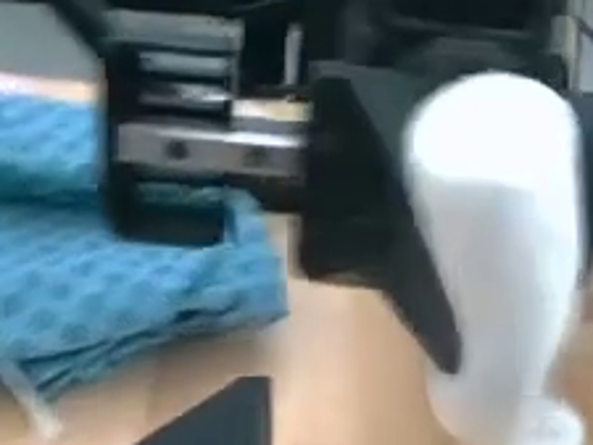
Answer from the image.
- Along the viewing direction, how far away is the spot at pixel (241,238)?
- 420 mm.
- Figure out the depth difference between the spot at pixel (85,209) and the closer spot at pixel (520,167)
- 311 mm.
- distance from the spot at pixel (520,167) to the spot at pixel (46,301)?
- 289 mm.
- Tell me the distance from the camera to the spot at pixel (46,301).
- 374 mm.
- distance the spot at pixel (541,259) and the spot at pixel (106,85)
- 128 mm.
